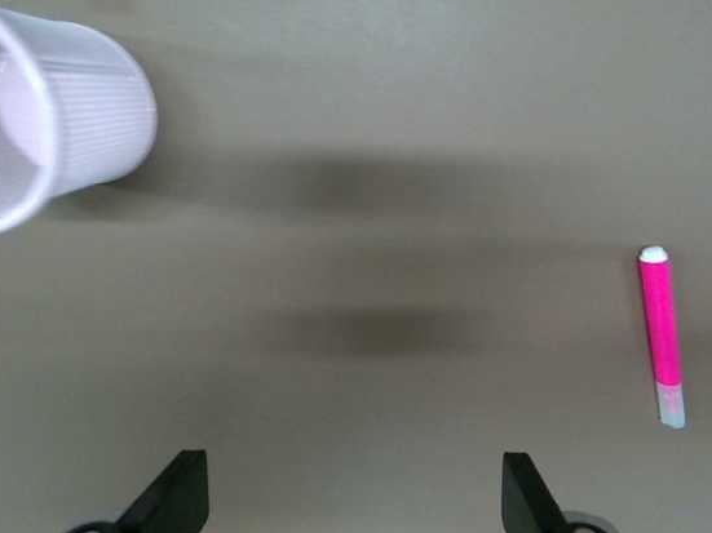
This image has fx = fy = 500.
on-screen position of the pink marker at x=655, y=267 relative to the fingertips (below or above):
above
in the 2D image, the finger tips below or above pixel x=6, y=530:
above
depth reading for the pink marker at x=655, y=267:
29.8cm
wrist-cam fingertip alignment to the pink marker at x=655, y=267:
right 17.1cm and up 5.4cm
